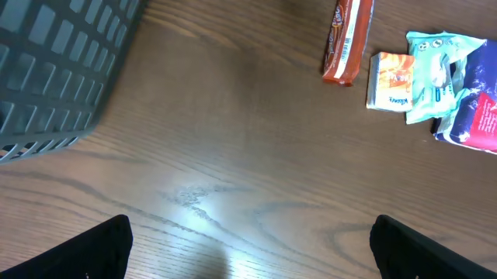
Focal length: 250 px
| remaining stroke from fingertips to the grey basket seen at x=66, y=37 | 14.7 cm |
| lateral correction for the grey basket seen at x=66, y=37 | left |
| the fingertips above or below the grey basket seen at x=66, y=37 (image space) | below |
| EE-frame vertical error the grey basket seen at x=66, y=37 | up 5.8 cm |
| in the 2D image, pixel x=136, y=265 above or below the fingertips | below |
